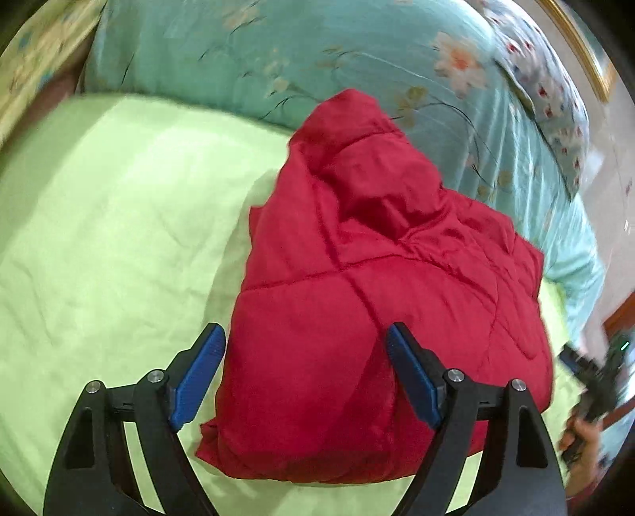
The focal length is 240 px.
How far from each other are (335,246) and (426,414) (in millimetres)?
101

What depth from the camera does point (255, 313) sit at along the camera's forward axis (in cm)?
11.9

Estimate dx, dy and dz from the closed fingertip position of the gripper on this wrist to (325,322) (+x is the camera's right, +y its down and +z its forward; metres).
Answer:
(0.010, -0.003, -0.013)

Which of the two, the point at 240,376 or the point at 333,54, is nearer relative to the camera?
the point at 240,376

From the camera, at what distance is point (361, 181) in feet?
0.53

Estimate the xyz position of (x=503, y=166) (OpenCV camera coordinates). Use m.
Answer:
(0.353, -0.166, 0.307)

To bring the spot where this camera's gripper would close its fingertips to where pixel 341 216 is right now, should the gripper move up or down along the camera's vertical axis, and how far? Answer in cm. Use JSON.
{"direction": "up", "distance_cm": 6.3}

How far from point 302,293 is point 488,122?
0.39m

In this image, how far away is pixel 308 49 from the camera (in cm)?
21.1

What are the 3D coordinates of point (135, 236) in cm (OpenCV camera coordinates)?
(-14.2, -1.9, 16.6)

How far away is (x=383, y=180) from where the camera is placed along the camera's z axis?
0.16 meters

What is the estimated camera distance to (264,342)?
11.1 cm

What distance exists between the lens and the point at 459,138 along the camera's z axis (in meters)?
0.29

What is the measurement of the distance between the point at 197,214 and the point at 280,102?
0.19 m

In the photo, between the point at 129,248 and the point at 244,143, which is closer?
the point at 129,248

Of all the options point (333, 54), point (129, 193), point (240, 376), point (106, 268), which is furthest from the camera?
point (333, 54)

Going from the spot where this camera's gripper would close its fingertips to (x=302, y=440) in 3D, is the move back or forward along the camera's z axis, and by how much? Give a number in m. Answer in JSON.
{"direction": "back", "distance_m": 0.041}

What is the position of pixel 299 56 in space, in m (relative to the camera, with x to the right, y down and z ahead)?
(-0.009, -0.243, 0.218)

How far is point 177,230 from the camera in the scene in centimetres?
18.3

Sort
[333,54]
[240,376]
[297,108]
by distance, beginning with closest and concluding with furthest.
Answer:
[240,376], [333,54], [297,108]

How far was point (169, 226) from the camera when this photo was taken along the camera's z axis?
182 mm

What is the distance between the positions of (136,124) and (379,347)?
13.61 inches

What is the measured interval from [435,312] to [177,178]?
0.24 metres

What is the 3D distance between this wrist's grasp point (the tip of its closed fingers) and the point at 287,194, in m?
0.08

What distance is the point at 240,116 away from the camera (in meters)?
0.29

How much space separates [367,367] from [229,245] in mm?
142

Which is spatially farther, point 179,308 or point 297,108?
point 297,108
